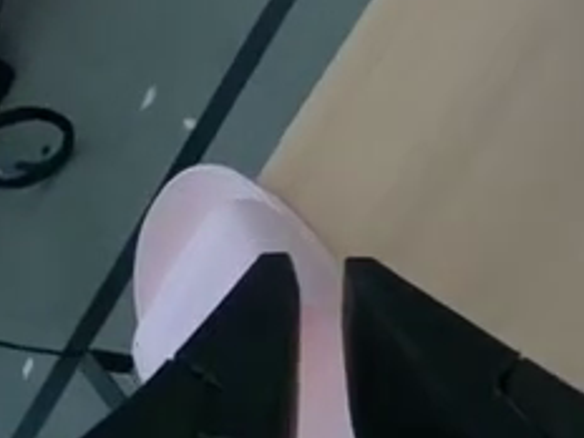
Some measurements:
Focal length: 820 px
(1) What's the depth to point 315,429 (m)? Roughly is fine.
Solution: 0.32 meters
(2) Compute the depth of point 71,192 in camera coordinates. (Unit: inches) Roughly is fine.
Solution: 80 inches
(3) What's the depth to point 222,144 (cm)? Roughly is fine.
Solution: 182 centimeters
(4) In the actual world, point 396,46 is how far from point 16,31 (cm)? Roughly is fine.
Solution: 223 centimeters
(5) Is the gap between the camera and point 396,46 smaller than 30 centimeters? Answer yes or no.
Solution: no
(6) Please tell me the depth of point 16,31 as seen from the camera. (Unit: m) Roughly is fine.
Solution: 2.37 meters
